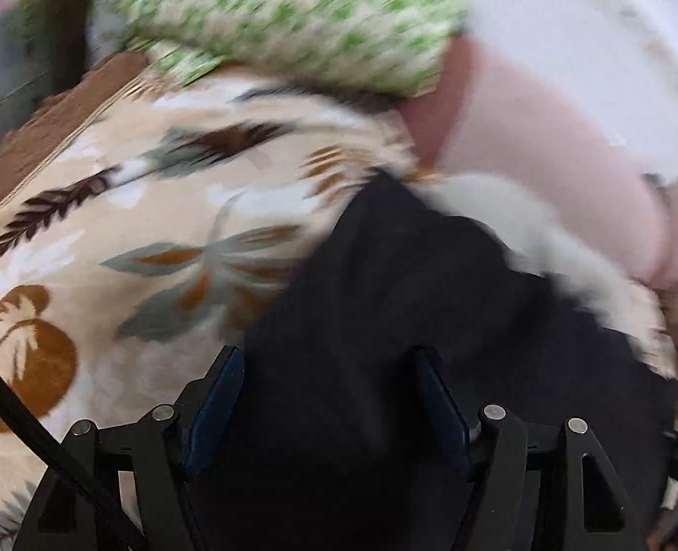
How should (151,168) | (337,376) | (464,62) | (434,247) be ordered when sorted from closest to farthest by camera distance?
(337,376), (434,247), (151,168), (464,62)

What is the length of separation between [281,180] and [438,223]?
18.2cm

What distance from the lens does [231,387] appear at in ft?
0.316

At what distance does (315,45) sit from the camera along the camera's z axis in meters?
0.289

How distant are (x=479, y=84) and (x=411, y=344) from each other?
17.14 inches

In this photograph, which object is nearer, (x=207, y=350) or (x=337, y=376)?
(x=337, y=376)

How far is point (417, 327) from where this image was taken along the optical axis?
0.128 m

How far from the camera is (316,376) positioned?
0.115 m

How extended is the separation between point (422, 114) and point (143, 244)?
0.408 m

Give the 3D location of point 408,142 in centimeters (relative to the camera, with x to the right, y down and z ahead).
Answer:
(10.8, -20.4, 43.1)

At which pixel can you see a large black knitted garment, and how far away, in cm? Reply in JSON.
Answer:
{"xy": [397, 317], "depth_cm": 12.8}

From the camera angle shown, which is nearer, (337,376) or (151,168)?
(337,376)

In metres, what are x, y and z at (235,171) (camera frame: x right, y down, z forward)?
(-0.102, -0.102, 0.277)

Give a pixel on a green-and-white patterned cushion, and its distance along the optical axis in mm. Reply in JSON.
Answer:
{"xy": [293, 14], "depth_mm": 259}

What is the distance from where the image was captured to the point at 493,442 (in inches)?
2.45

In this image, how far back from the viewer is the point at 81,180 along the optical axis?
0.207 meters

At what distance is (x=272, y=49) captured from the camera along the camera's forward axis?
0.307m

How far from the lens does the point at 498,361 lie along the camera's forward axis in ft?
0.416

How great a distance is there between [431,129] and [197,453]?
0.471 metres
